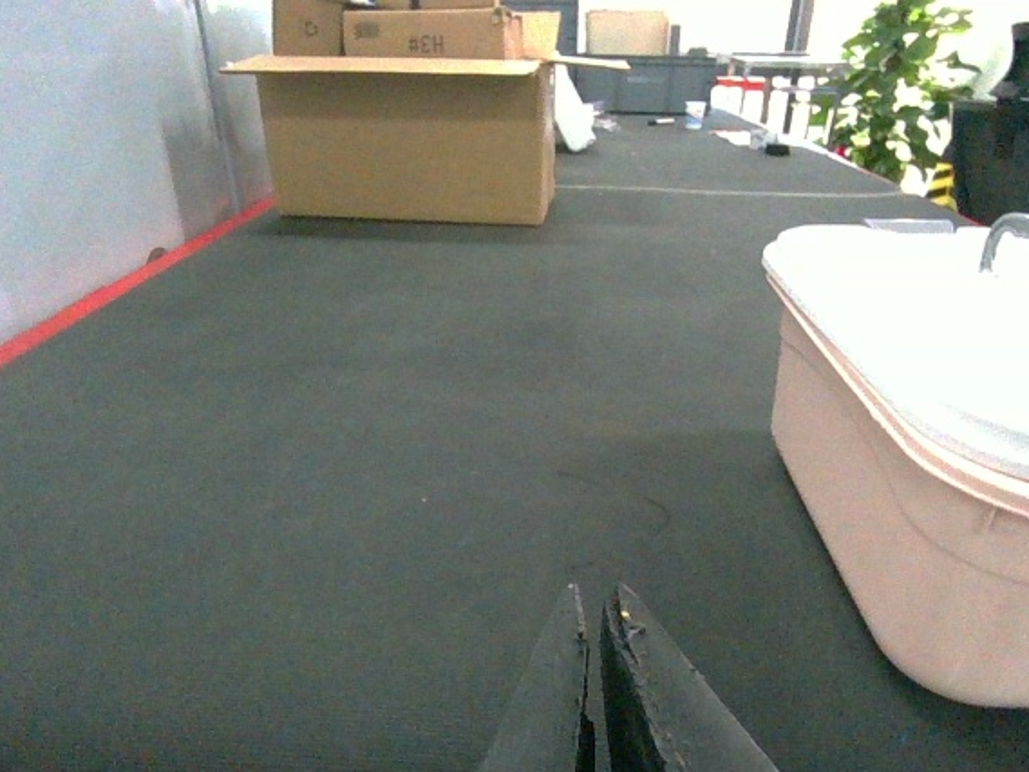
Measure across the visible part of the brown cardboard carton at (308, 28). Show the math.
Actual size ≈ 10.7 cm
Edges: (273, 28), (340, 28)
Apparent size = 340 - 273 = 67 px
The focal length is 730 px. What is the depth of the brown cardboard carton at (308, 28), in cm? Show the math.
Depth = focal length · actual size / apparent size = 730 · 10.7 / 67 = 116.6 cm
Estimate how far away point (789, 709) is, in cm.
36.3
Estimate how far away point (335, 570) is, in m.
0.451
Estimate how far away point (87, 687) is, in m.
0.378
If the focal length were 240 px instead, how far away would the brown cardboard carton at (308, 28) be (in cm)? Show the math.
Depth = focal length · actual size / apparent size = 240 · 10.7 / 67 = 38.3 cm
